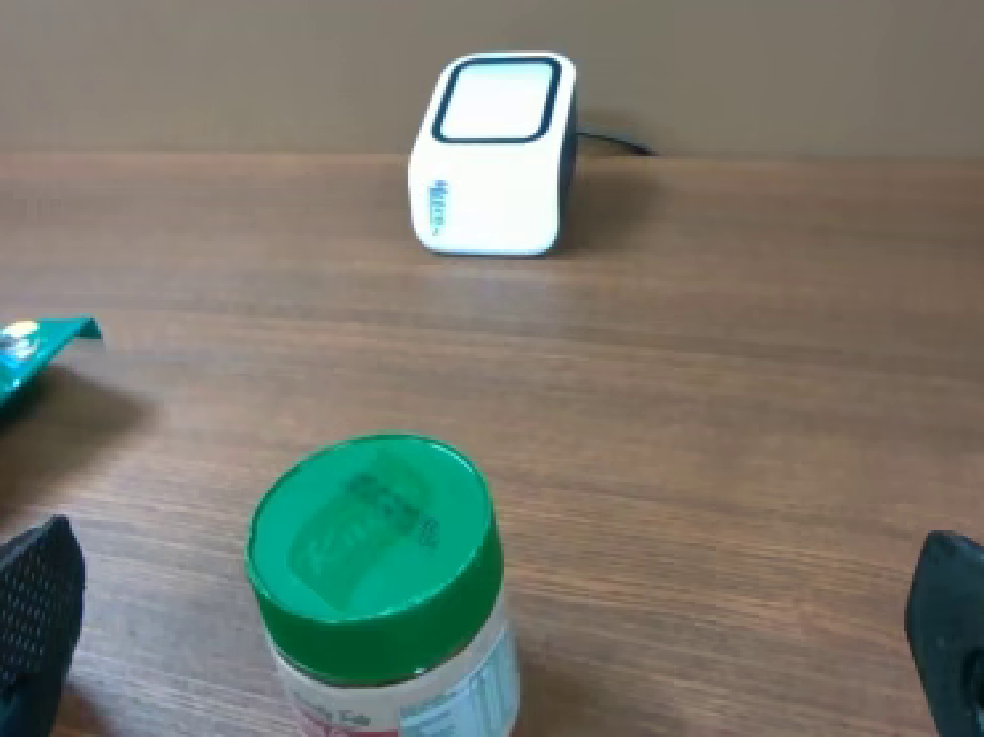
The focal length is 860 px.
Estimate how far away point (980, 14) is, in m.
0.53
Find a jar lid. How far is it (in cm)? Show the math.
Pixel: (372, 552)
Opposite edges: (256, 590), (495, 530)
Size in pixels = √((495 − 256)² + (590 − 530)²) = 246 px
Actual size ≈ 6.0 cm
Depth = focal length × actual size ÷ size in pixels = 860 × 6.0 ÷ 246 = 21.0 cm
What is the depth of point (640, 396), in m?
0.39
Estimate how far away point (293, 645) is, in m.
0.21
